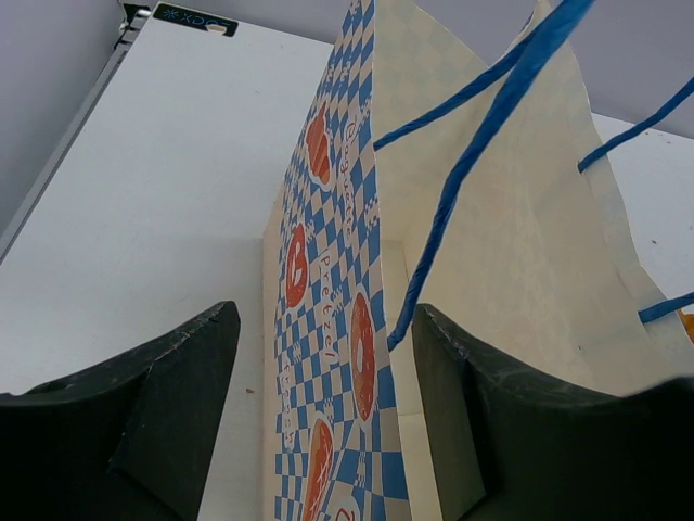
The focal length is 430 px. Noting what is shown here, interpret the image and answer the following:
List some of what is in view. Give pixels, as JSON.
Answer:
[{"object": "bag", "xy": [347, 326]}]

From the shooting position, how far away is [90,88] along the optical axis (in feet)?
1.821

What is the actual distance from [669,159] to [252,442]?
2.271ft

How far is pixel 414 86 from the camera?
246 mm

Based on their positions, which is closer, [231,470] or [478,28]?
[231,470]

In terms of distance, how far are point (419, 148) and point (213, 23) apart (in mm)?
441

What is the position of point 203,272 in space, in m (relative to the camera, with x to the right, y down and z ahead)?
(-0.134, 0.008, 0.421)

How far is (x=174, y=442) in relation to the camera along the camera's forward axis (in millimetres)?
94

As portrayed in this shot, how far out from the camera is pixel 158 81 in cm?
52.2

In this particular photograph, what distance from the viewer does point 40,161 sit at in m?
0.481

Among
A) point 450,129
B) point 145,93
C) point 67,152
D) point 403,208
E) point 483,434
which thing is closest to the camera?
point 483,434

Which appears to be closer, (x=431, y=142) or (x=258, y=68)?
(x=431, y=142)

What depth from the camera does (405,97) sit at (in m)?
0.251

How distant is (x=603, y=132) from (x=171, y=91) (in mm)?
608

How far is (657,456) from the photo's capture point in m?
0.039

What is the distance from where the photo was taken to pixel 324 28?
59.7 centimetres

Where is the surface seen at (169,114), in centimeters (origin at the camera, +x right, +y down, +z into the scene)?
(-20.1, -17.8, 50.2)

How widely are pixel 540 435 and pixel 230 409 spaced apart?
352 millimetres
